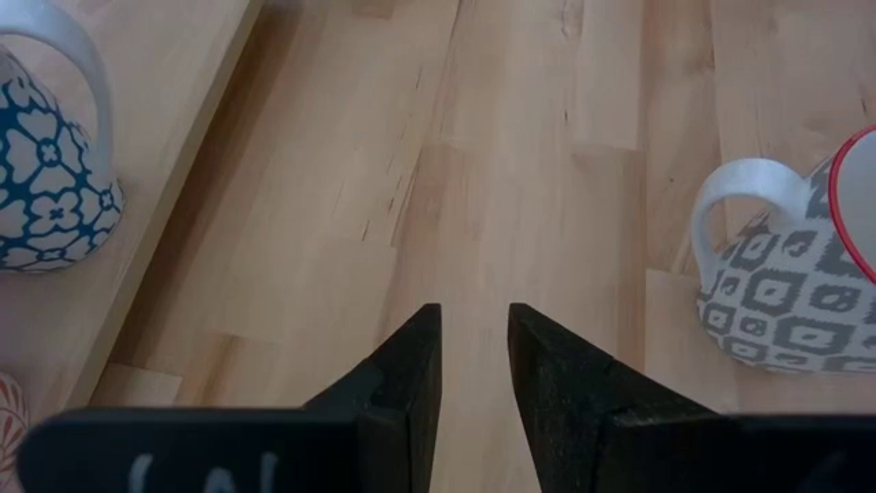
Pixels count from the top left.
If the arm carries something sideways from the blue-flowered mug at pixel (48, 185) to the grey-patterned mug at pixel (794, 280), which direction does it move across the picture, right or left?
right
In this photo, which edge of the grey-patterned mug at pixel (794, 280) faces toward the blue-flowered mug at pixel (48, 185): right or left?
left
